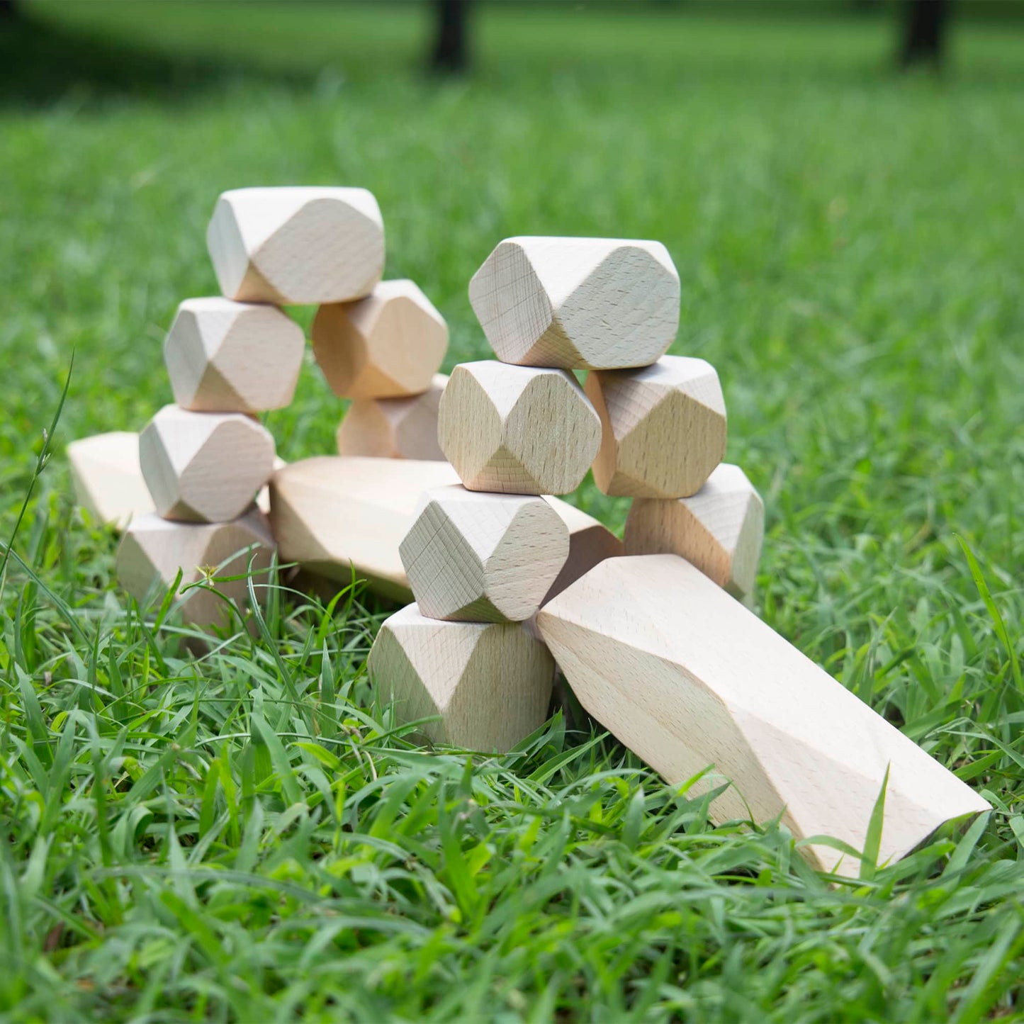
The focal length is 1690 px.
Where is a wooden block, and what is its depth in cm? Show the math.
Location: (743, 709)
Endpoints: (558, 595), (930, 832)
Span in the image = √((930 − 558)² + (832 − 595)²) = 441 px
Actual span ≈ 15.5 cm
Distance from the camera = focal length × actual span / span in the image = 1690 × 15.5 / 441 = 59.4 cm
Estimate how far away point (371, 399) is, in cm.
78.1
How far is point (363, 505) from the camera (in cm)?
69.5
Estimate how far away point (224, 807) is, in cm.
57.4
